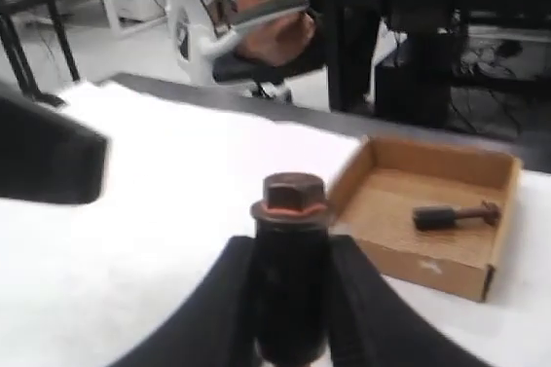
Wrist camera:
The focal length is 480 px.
Prompt: which of the cardboard box and the black sleeve does the camera see from farther away
Options: the cardboard box | the black sleeve
Response: the cardboard box

Prompt: Give me the width of the cardboard box, please.
Options: 9.2 in | 6.1 in
Response: 6.1 in

Prompt: Depth estimate for the copper-coloured bolt, please.
Options: 1.4 in | 2.5 in | 4.6 in | 8.3 in
Response: 4.6 in

